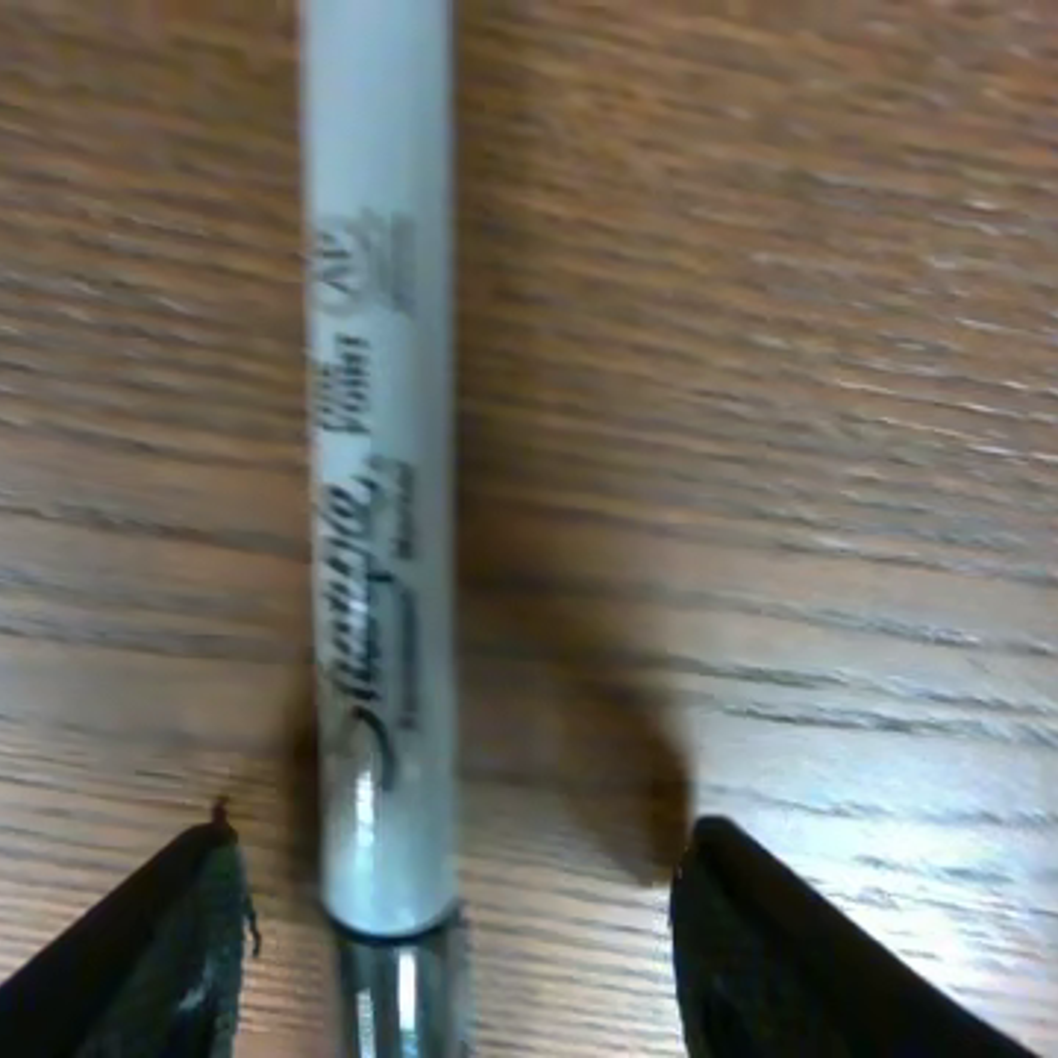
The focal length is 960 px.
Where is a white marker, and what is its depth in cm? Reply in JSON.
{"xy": [377, 42], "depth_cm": 6.9}
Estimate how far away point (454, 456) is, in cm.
8.7
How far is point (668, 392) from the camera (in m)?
0.086
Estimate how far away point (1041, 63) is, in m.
0.080
